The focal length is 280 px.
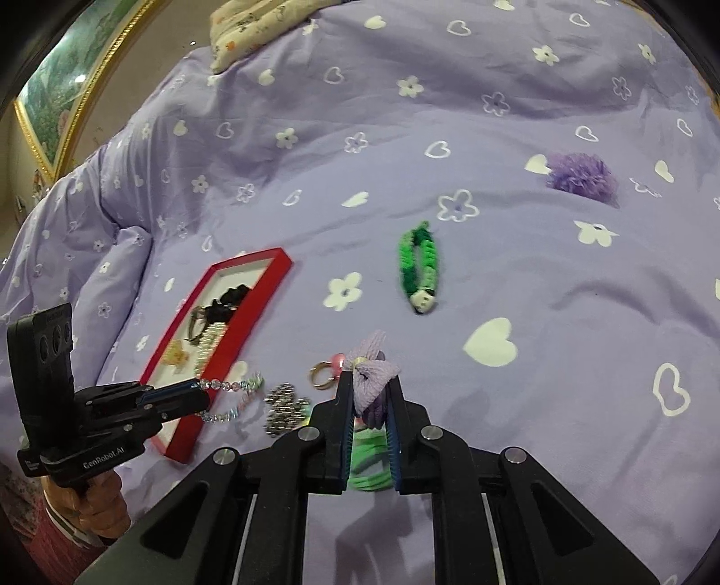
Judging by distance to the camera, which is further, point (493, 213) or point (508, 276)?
point (493, 213)

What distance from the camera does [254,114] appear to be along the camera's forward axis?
1.361ft

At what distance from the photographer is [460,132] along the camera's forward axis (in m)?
0.33

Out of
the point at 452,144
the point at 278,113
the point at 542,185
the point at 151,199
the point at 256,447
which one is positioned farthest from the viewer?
the point at 151,199

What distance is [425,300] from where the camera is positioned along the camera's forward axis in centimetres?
20.5

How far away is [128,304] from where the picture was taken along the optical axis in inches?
23.06

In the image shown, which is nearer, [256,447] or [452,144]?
[256,447]

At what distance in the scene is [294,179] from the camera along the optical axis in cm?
45.4

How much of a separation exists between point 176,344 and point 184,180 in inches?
16.45

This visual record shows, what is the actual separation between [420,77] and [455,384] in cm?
45.7

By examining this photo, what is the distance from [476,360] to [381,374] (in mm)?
84

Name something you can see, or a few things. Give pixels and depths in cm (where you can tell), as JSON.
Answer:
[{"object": "chain", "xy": [284, 407]}, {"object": "purple bow", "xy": [371, 383], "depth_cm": 11.3}]

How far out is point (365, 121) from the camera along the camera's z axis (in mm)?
400

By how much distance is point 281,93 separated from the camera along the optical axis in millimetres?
395

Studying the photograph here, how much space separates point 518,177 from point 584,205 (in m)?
0.10

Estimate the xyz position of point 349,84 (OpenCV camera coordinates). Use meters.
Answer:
(-0.029, -0.399, 0.372)

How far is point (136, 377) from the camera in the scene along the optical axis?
0.38 metres

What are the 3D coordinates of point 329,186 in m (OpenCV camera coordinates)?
(-0.056, -0.188, 0.396)
